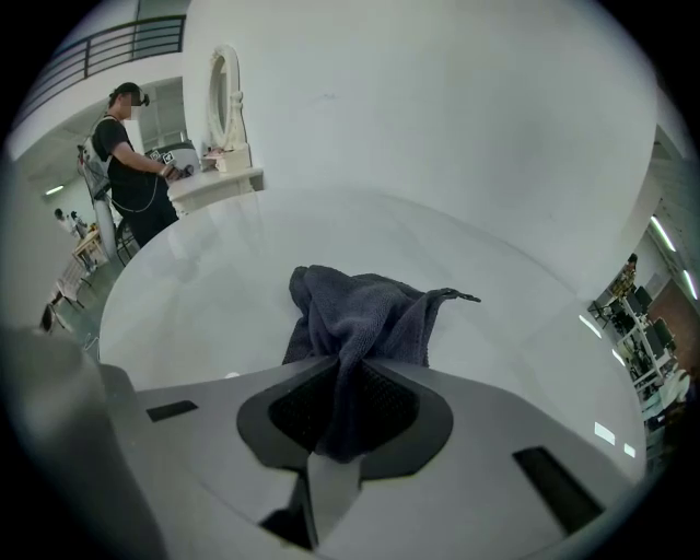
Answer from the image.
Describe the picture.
A fisheye view shows a gripper at a crumpled dark cloth on a glossy white table, with a person in a black cap standing by a white dressing table with an oval mirror in the background.
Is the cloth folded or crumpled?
The cloth is crumpled.
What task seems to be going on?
The gripper seems to be picking up or handling a dark cloth on a white table.
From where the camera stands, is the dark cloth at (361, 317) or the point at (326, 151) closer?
the dark cloth at (361, 317)
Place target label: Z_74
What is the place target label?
The place target label is Z_74.
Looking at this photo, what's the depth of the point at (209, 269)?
approximately 17.3 centimetres
